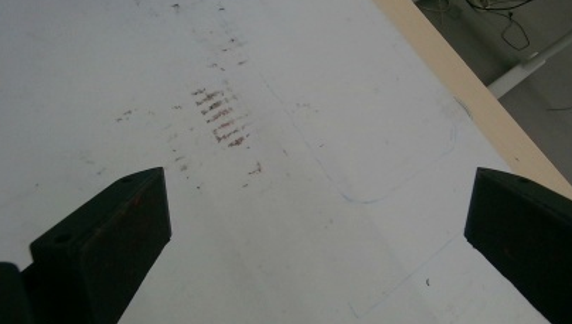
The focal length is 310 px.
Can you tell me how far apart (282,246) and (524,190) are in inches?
8.40

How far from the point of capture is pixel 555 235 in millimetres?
67

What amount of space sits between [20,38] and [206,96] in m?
0.18

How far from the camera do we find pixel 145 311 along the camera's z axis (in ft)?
0.76

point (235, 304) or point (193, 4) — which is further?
point (193, 4)

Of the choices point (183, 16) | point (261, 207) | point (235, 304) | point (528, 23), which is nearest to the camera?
point (235, 304)

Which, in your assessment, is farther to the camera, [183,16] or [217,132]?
[183,16]

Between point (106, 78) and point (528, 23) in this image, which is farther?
point (528, 23)

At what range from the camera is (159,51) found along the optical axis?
0.32m

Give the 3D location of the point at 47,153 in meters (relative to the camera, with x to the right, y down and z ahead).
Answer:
(-0.202, -0.007, 0.259)

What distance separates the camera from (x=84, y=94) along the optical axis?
284 millimetres

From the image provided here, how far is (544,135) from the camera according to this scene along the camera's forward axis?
1.39 metres

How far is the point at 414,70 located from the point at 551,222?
1.155ft

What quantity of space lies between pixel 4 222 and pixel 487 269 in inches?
16.64

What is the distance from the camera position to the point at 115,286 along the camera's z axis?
0.07 metres

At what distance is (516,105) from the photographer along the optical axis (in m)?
1.43

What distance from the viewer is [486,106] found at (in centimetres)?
39.7

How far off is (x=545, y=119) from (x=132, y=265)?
186.7 centimetres

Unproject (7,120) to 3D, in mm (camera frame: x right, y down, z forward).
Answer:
(-238, -35, 262)

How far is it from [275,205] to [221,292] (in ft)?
0.28

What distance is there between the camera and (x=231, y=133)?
299 millimetres

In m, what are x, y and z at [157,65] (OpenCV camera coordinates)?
(-0.130, -0.098, 0.310)

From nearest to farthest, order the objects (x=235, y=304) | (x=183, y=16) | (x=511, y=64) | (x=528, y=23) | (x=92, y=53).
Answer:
(x=235, y=304), (x=92, y=53), (x=183, y=16), (x=511, y=64), (x=528, y=23)
